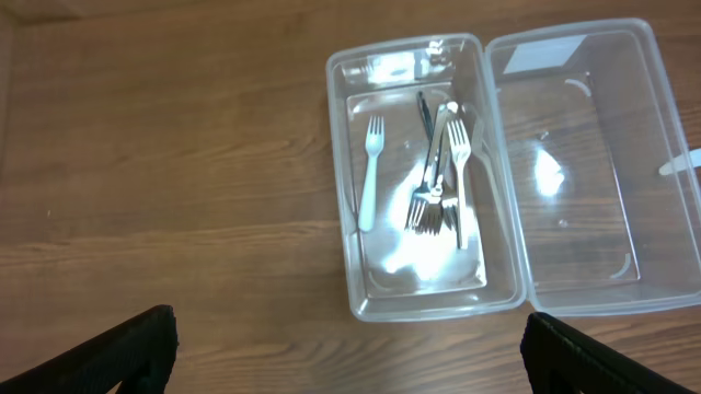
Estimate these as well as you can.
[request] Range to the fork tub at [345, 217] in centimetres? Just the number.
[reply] 40.6
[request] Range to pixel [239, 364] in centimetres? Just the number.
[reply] 47.1
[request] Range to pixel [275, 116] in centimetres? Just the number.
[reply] 52.9
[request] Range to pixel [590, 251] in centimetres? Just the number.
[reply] 45.6
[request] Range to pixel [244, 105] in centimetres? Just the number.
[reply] 53.7
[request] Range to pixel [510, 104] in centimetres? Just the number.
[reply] 49.9
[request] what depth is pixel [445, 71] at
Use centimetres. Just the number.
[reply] 48.6
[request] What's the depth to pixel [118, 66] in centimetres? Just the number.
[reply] 57.0
